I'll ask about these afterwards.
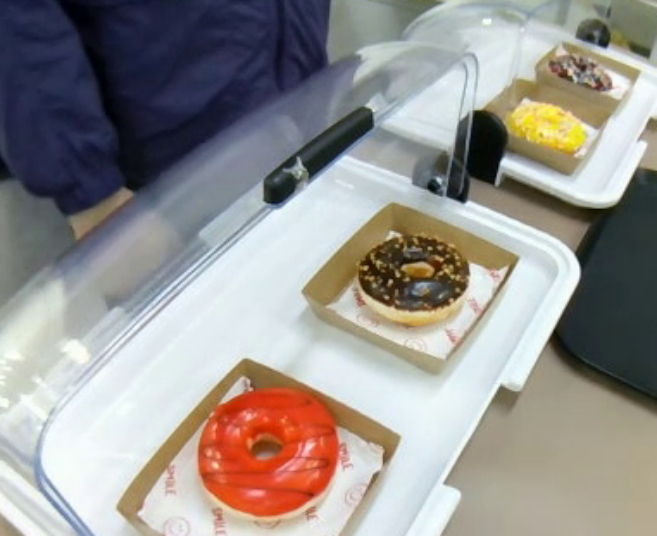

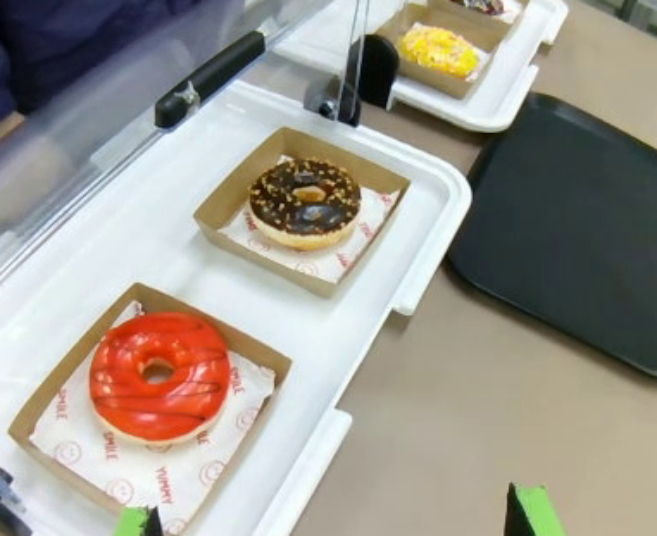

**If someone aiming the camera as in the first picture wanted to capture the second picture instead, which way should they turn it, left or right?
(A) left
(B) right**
B

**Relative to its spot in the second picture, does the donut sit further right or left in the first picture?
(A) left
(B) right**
B

